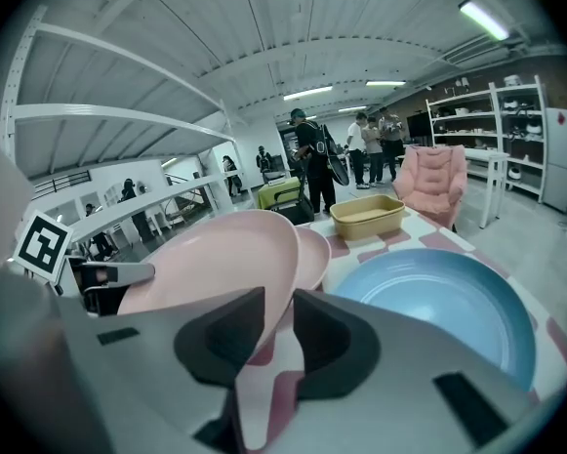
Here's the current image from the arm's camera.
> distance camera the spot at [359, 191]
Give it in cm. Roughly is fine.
289 cm
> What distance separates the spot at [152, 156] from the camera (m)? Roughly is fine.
1.00 m
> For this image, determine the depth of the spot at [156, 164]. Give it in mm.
2745 mm
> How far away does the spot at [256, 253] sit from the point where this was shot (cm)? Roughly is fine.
17 cm
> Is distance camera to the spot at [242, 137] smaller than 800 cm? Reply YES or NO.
YES
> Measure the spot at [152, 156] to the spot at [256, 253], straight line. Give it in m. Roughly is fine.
1.59 m
